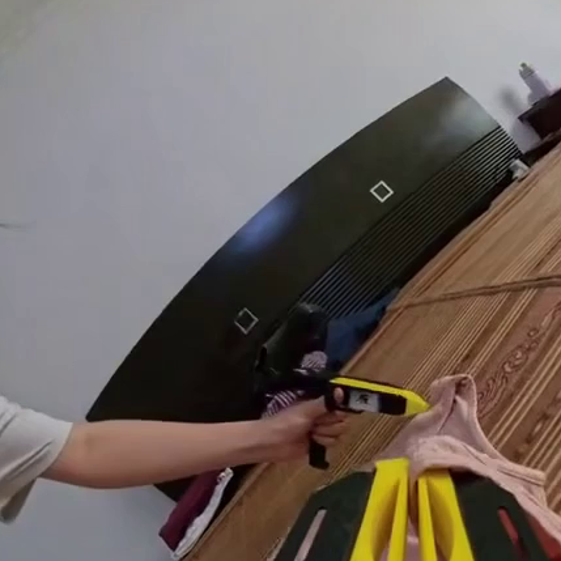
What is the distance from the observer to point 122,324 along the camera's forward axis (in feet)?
5.527

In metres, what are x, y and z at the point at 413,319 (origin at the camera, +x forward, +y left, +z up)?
(0.933, -0.348, -0.094)

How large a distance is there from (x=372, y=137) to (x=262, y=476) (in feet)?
5.106

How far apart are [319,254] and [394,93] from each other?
0.968m

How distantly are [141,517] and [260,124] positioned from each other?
1.839m

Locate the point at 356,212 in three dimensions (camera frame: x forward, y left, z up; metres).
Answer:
(1.690, -0.325, 0.315)

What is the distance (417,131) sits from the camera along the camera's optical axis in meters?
1.759

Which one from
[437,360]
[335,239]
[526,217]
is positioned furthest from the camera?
[335,239]

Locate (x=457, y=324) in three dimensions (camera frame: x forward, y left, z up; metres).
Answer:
(0.685, -0.352, -0.076)

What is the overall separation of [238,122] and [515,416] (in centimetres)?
179.2

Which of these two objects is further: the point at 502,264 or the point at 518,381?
the point at 502,264

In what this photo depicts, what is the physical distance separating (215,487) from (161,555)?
2.755ft

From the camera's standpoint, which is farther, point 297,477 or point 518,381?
point 297,477

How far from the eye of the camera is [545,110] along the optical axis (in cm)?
169.9

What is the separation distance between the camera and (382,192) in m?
1.703

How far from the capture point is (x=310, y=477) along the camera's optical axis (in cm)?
63.8

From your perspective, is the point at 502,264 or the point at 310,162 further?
the point at 310,162

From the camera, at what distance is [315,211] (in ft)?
5.573

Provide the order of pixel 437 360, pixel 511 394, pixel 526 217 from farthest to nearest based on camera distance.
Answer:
1. pixel 526 217
2. pixel 437 360
3. pixel 511 394

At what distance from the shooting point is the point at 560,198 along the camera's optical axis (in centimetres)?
81.4

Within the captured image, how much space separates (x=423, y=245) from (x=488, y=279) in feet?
3.092

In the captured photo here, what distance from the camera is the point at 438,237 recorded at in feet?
5.416

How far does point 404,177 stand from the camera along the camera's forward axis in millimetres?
1713
